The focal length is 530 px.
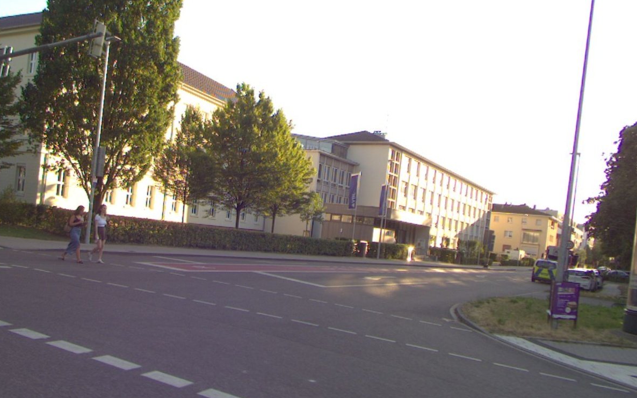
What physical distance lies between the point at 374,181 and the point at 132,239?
4855 cm

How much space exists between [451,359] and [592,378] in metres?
2.39

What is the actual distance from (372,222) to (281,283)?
38992 millimetres

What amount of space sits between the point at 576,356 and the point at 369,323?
405cm

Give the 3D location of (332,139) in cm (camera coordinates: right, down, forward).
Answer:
(177, -798, 7588)

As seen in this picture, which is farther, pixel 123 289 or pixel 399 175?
pixel 399 175

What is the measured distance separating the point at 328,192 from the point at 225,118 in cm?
3017

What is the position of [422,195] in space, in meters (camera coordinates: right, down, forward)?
(15.25, -0.38, 82.35)

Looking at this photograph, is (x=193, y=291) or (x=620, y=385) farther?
(x=193, y=291)

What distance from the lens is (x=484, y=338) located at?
1213cm

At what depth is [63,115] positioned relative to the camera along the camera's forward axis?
969 inches

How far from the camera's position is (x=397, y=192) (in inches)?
2864

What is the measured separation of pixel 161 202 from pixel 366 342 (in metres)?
41.3

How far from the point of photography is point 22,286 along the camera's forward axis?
9.16 m

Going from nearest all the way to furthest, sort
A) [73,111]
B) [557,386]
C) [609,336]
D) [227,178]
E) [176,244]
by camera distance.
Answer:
[557,386] → [609,336] → [73,111] → [176,244] → [227,178]

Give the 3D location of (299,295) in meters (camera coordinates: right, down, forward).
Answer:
(-0.53, 2.54, 14.43)

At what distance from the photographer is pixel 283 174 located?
39255 mm

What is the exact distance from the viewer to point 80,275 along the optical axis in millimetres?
11650

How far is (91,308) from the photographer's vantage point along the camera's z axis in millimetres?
7963

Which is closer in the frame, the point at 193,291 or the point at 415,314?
the point at 193,291

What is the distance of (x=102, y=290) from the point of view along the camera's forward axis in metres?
10.0

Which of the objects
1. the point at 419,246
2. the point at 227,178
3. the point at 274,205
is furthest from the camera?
the point at 419,246

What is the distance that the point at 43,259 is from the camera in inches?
567
